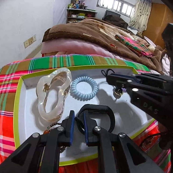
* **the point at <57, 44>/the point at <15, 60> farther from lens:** point at <15, 60>
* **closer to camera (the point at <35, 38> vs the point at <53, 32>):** point at <53, 32>
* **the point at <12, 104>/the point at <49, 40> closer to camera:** point at <12, 104>
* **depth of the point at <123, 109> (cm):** 15.3
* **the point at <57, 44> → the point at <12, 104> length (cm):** 31.7
